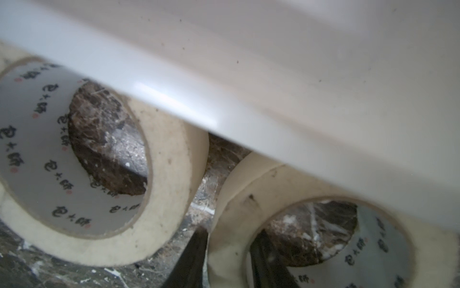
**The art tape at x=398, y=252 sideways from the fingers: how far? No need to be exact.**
Roughly 0.08 metres to the right for the art tape at x=398, y=252.

